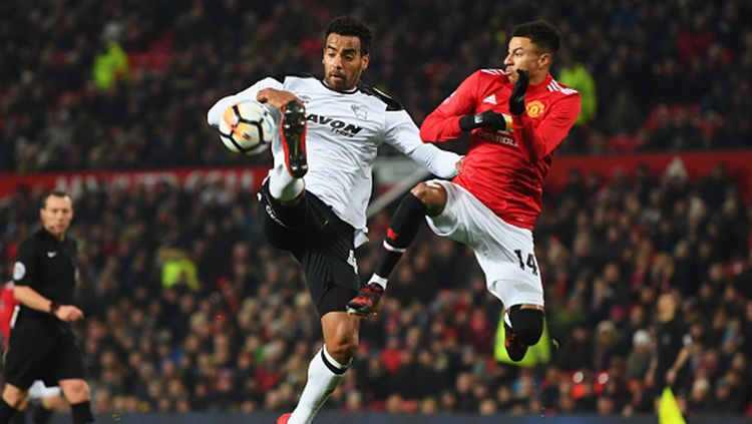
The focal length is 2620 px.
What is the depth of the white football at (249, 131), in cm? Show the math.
Opposite edges: (217, 127), (274, 127)
True size ≈ 31.1 cm
Size in pixels = 274 - 217 = 57 px
Distance from the camera = focal length × true size / size in pixels = 2620 × 31.1 / 57 = 1429.5 cm
